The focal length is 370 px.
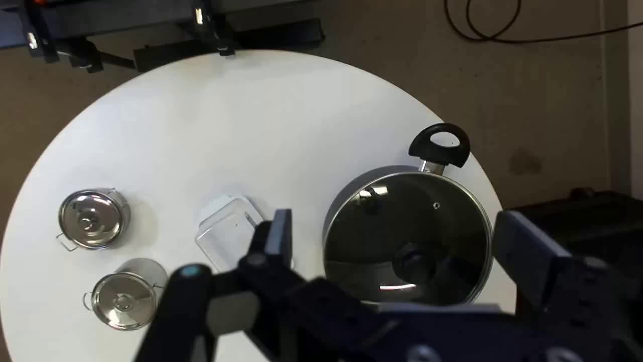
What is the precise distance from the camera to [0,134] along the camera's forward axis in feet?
4.331

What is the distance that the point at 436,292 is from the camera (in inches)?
22.52

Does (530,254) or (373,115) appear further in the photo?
(373,115)

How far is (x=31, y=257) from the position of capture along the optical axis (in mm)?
616

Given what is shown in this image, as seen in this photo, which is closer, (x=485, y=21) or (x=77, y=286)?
(x=77, y=286)

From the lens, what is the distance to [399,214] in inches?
24.29

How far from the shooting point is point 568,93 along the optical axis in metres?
1.374

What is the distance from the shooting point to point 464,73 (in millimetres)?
1339

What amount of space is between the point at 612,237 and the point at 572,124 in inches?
18.44

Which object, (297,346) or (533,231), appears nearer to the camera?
(297,346)

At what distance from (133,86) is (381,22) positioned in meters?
0.967

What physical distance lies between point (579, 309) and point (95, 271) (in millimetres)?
709

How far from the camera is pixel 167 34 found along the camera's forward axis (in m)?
1.248

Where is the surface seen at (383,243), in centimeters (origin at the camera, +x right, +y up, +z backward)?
(10.3, -10.4, -62.7)

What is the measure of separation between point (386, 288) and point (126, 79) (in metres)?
1.187

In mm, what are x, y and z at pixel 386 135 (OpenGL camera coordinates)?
(102, 76, -598)

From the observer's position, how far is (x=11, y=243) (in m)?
0.610

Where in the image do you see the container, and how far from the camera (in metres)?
[226, 236], 0.618 metres
